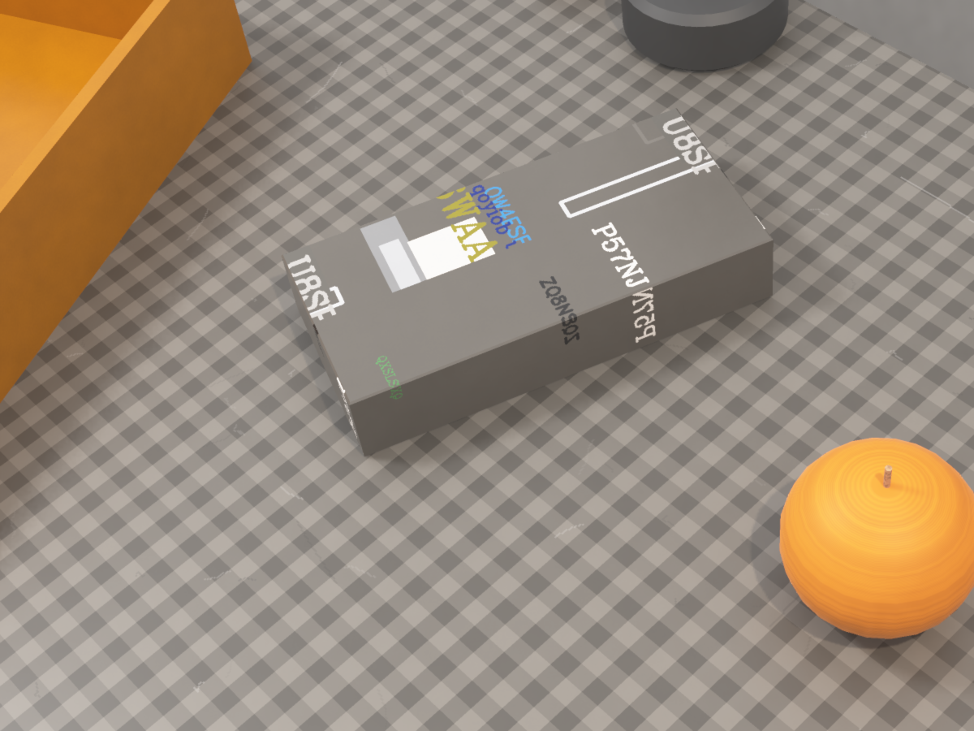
Prompt: What's the camera depth reading for the box seen at 527,278?
Response: 709 millimeters.

Prompt: How much distance separates the camera from the spot at pixel 637,594?
Response: 650 millimeters.

Prompt: What distance separates the spot at pixel 739,105 from the camera?
Response: 811 millimeters.

Prompt: Find the real distance, not the image one, between the box seen at 527,278 and the spot at pixel 637,594.
Response: 143 millimeters.

Prompt: Which of the spot at pixel 228,20 or the spot at pixel 687,179 is the shorter distance from the camera?
Response: The spot at pixel 687,179.

Prompt: is the spot at pixel 404,202 more distant from the lens than the spot at pixel 34,693
Return a boolean.
Response: True

